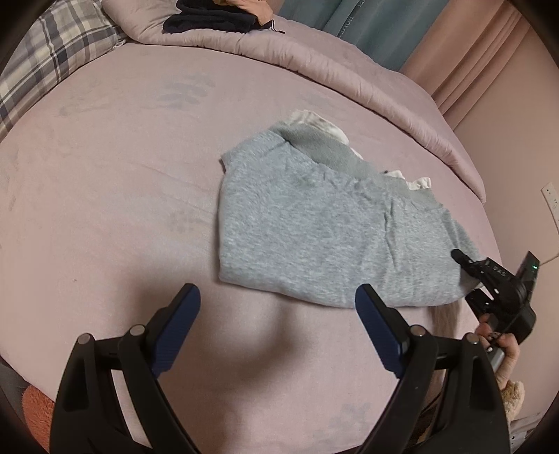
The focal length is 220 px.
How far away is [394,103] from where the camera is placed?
0.499 metres

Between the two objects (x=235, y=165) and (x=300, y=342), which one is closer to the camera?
(x=300, y=342)

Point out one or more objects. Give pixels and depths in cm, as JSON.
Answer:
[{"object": "fuzzy light-blue sweater", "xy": [314, 227], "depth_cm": 21.3}, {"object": "pink bed", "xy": [105, 196], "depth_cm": 16.9}]

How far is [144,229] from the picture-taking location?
6.84 inches

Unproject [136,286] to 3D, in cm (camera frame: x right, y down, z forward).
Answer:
(-12.3, 4.9, 14.9)

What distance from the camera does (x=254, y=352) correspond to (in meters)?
0.156

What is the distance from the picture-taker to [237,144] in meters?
0.267

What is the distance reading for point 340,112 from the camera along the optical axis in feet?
1.438

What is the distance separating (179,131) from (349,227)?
9.77 inches

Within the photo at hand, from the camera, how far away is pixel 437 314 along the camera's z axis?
24.3 cm

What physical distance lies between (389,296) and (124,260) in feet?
0.849

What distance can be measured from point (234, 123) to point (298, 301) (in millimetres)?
258

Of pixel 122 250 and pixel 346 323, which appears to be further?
pixel 346 323

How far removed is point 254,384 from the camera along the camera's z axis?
0.141 metres

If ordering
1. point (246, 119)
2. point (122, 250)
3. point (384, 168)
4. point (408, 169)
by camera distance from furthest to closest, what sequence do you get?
point (408, 169), point (384, 168), point (246, 119), point (122, 250)

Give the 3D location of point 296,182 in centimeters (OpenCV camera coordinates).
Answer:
(1.8, -5.3, 23.6)

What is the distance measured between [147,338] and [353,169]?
11.35 inches

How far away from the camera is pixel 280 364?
0.512 ft
